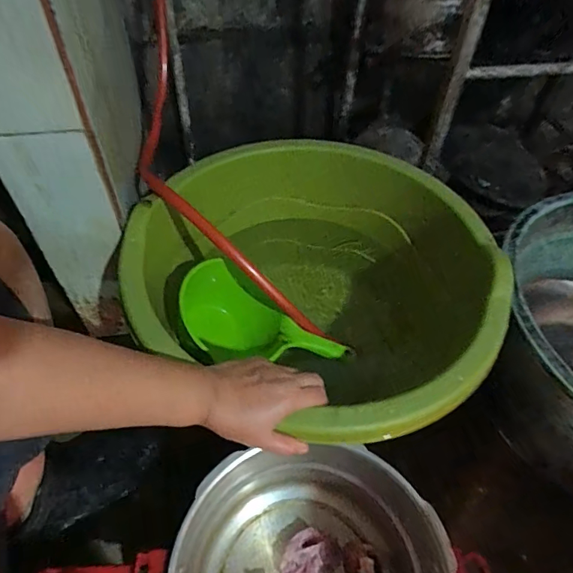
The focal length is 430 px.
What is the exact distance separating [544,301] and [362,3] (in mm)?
701

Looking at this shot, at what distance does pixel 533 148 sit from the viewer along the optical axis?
1300 millimetres

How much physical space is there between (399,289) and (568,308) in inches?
11.53

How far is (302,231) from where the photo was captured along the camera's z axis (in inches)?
32.20

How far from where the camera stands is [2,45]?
39.5 centimetres

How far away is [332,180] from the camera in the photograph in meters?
0.765

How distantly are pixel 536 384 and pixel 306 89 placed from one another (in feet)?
2.678

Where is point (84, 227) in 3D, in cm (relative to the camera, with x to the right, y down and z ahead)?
(-26.7, -7.8, 57.5)

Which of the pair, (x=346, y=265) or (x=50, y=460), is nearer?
(x=50, y=460)

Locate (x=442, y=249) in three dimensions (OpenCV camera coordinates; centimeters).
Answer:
(27.2, -6.5, 76.1)

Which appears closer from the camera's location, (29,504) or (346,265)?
(29,504)

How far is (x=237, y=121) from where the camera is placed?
1.110 metres

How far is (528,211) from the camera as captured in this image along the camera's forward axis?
67.9 cm

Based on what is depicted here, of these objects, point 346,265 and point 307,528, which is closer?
point 307,528

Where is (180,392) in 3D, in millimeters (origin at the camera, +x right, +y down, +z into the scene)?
(-94, 94, 383)

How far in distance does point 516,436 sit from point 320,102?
33.96 inches

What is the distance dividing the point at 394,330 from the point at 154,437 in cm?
45.7

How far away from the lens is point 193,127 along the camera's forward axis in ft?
3.519

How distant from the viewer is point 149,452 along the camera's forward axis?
0.632 m

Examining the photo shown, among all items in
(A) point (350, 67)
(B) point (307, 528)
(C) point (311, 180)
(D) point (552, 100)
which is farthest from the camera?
(D) point (552, 100)

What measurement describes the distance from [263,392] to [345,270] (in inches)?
17.33

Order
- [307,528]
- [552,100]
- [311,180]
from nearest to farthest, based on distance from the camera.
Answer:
[307,528], [311,180], [552,100]

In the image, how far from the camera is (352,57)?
0.958 m
